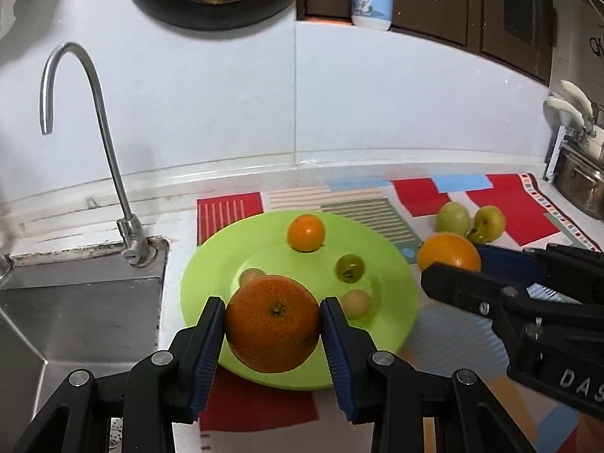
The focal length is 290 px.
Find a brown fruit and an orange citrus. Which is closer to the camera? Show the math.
Brown fruit: pixel (271, 323), depth ~ 10.1 cm
Orange citrus: pixel (445, 247), depth ~ 12.3 cm
Depths: 10.1 < 12.3
Answer: brown fruit
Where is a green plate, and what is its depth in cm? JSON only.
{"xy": [252, 241], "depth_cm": 31.5}
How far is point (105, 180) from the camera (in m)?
0.363
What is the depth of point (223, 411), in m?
0.170
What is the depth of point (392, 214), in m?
0.372
